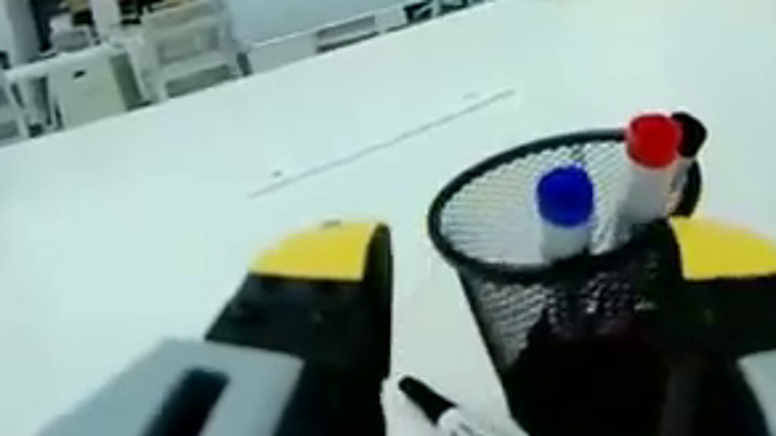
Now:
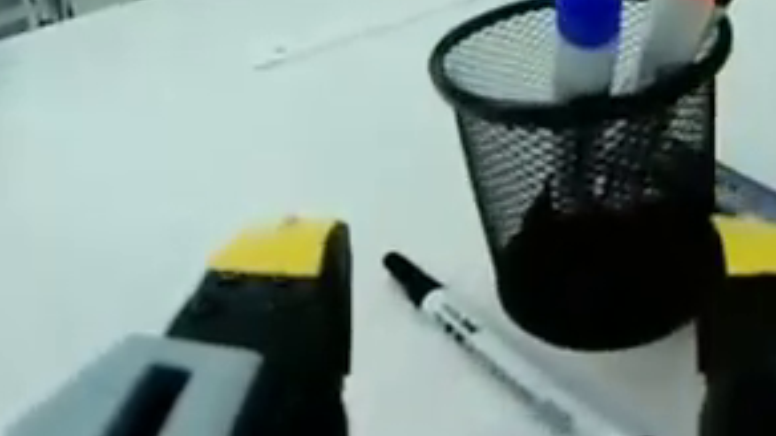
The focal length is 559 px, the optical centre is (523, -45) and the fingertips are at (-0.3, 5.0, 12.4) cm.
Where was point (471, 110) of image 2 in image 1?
[469, 269]
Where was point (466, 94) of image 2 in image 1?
[462, 255]
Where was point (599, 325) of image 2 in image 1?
[600, 429]
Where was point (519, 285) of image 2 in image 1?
[525, 400]
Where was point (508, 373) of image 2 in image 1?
out of view
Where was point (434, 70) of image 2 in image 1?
[431, 227]
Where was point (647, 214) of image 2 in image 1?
[635, 327]
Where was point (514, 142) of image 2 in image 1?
[510, 292]
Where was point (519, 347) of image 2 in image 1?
out of view
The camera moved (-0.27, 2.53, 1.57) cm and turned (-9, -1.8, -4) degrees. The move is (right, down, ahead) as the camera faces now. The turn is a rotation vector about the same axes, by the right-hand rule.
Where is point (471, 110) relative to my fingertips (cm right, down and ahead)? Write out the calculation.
Match in image 1: (469, 269)
Lens distortion: too large to triangulate
Depth by eye: about 13.3 cm
Right of the camera = (x - centre x) * depth / focal length = (471 - 523) * 13.3 / 559 = -1.2 cm
Down from the camera = (y - centre y) * depth / focal length = (110 - (-45)) * 13.3 / 559 = 3.7 cm
Offset = (right, down, depth) - fingertips = (-1.2, 3.7, 13.3) - (-0.3, 5.0, 12.4) = (-0.9, -1.3, 0.9) cm
Between the fingers? maybe
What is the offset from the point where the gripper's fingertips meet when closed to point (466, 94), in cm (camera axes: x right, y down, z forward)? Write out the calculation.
Match in image 1: (462, 255)
Lens distortion: too large to triangulate
Depth by eye: about 13.5 cm
Right of the camera = (x - centre x) * depth / focal length = (466 - 523) * 13.5 / 559 = -1.4 cm
Down from the camera = (y - centre y) * depth / focal length = (94 - (-45)) * 13.5 / 559 = 3.4 cm
Offset = (right, down, depth) - fingertips = (-1.4, 3.4, 13.5) - (-0.3, 5.0, 12.4) = (-1.1, -1.6, 1.1) cm
Between the fingers? maybe
